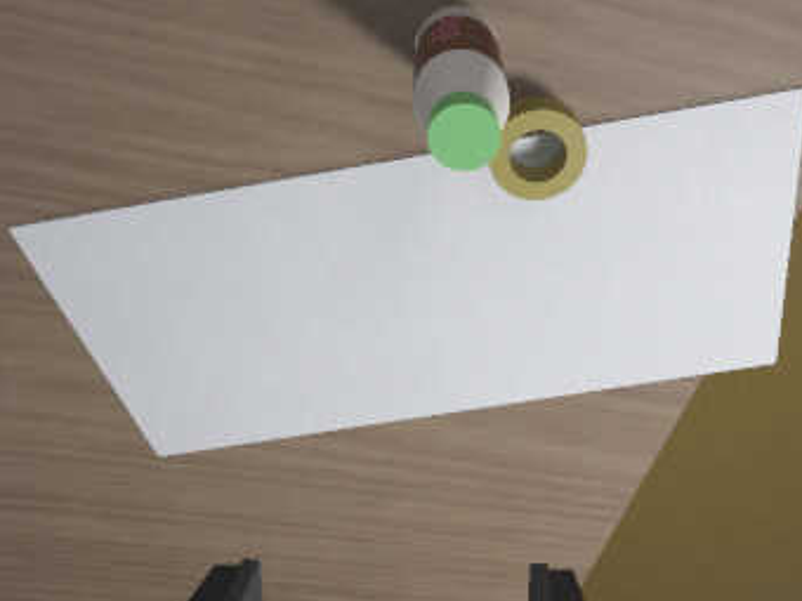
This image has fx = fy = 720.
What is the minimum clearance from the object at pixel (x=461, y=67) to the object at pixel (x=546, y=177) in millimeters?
approximately 20 mm
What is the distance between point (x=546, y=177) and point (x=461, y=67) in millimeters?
approximately 119 mm
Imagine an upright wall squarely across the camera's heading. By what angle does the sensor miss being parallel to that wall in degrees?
approximately 52°
